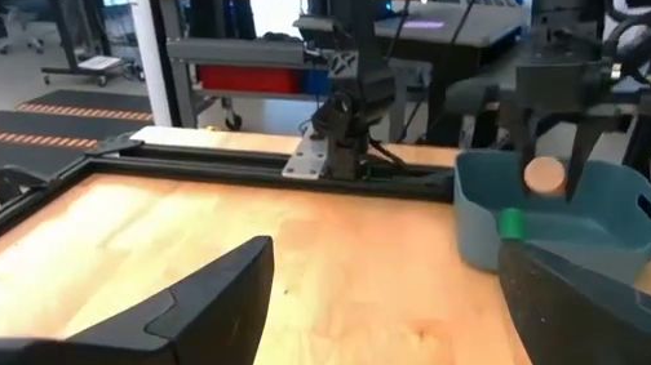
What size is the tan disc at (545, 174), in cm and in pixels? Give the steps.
True span ≈ 3.2 cm
Edge pixels: (545, 156), (545, 194)
Apparent span = 194 - 156 = 38 px
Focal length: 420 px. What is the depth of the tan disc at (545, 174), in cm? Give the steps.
Depth = focal length * true span / apparent span = 420 * 3.2 / 38 = 35.4 cm
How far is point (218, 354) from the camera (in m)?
0.074
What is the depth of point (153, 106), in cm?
248.0
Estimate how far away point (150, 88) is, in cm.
242.8
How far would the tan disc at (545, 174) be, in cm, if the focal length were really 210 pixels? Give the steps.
Depth = focal length * true span / apparent span = 210 * 3.2 / 38 = 17.7 cm
